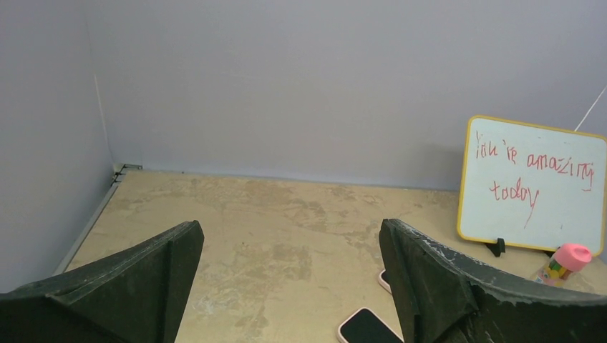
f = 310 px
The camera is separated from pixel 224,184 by 71.0cm.
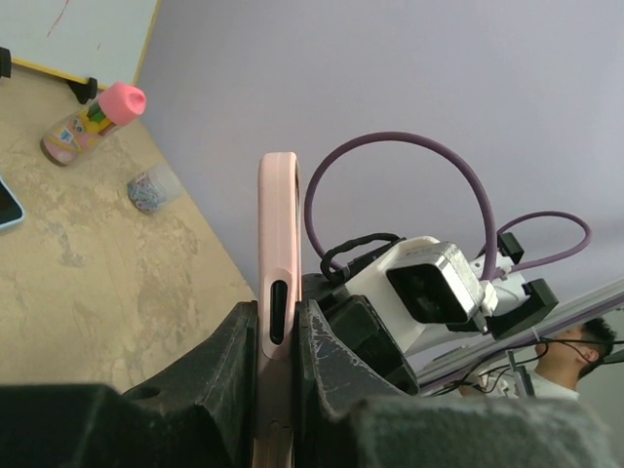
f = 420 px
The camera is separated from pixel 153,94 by 76.0cm.
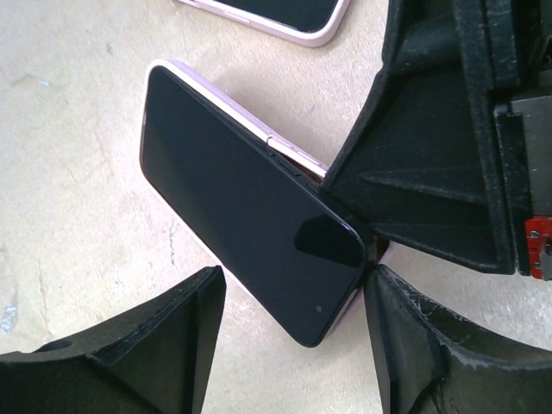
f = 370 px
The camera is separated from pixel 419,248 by 11.6cm.
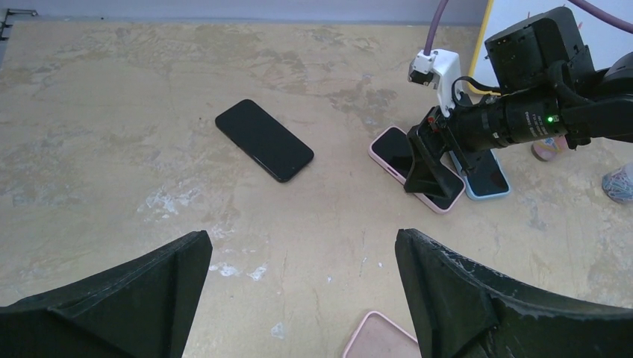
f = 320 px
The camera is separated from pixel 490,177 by 50.2cm.
